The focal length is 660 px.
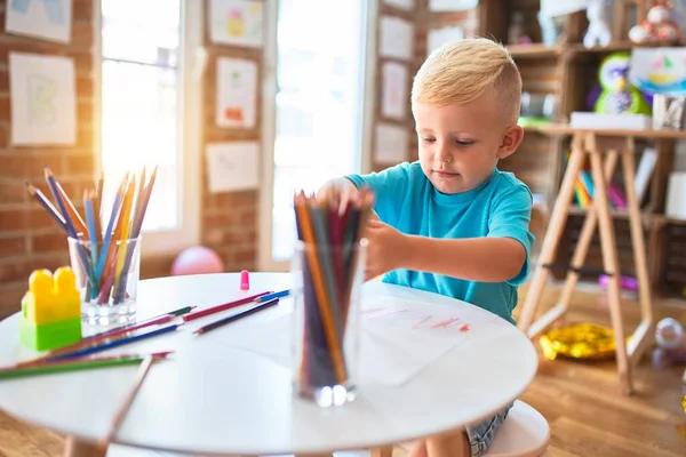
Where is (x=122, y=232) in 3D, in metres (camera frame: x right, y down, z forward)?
(-0.27, 0.00, 0.81)

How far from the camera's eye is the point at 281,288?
1.01 m

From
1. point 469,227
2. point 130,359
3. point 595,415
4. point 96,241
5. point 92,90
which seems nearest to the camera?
point 130,359

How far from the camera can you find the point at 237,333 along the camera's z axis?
0.78 m

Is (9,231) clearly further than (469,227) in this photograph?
Yes

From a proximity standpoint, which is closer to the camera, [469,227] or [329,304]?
[329,304]

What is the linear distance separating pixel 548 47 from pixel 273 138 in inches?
60.0

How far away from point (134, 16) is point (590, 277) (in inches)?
102

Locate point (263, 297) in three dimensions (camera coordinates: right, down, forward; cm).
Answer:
(-11, 10, 93)

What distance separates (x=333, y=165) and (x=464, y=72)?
2.43 metres

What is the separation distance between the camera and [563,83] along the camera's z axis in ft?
11.1

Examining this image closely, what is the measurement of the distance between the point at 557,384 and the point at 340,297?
1.72m

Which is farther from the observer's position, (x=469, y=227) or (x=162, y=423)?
(x=469, y=227)

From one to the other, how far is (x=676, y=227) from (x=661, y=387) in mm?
1585

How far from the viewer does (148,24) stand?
8.04ft

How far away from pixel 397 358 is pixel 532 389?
150cm

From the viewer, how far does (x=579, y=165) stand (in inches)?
81.9

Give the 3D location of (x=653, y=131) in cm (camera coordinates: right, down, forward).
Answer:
(96, -30, 204)

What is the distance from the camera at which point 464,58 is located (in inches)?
41.2

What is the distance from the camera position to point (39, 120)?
210cm

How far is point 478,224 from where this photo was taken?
44.9 inches

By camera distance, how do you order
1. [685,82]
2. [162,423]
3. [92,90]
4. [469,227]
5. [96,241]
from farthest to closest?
[685,82] → [92,90] → [469,227] → [96,241] → [162,423]

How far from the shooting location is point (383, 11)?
3.51 meters
